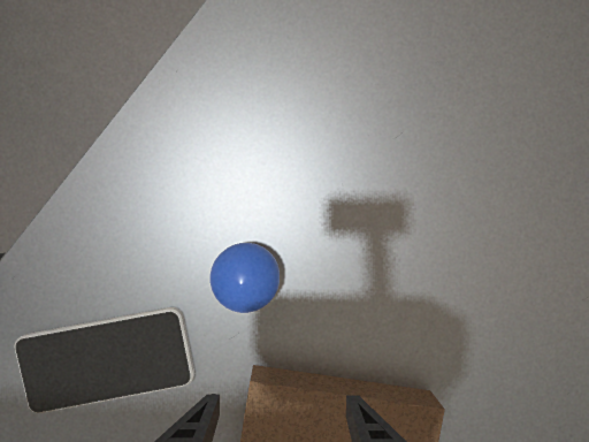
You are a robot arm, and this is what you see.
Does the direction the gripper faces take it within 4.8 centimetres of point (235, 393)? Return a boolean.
false
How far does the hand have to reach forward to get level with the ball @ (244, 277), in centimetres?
13.4 centimetres ahead.
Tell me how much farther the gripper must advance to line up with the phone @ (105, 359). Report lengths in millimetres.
178 millimetres more.
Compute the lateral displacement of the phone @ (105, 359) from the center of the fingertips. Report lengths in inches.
6.3 inches to the left to line up with the phone @ (105, 359).
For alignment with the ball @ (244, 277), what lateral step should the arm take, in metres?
I'd say 0.030 metres to the left.
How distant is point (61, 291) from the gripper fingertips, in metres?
The fingertips are 0.275 metres from point (61, 291).
